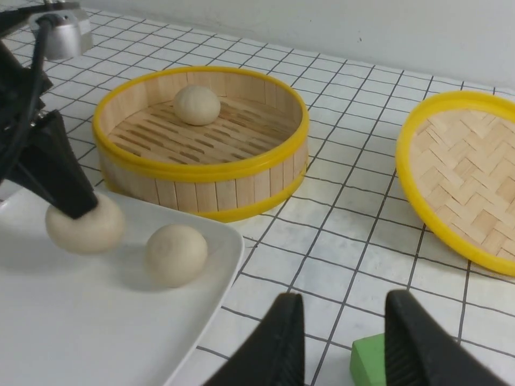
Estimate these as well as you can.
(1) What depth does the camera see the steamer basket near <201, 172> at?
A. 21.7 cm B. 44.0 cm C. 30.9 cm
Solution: B. 44.0 cm
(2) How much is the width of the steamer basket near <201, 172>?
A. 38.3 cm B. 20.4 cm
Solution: B. 20.4 cm
